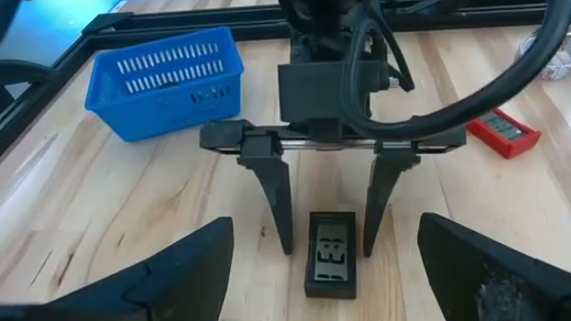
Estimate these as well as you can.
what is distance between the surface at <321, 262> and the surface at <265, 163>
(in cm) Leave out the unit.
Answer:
7.9
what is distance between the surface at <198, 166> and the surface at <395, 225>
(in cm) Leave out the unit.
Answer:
19.0
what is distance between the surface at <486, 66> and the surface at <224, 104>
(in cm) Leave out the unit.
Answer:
30.5
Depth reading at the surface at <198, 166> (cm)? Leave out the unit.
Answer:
34.6
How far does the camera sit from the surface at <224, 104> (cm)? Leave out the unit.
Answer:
38.2
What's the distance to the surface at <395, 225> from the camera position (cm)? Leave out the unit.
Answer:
27.3
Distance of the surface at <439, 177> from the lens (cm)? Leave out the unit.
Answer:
30.1
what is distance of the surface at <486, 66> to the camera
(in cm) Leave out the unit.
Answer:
40.8
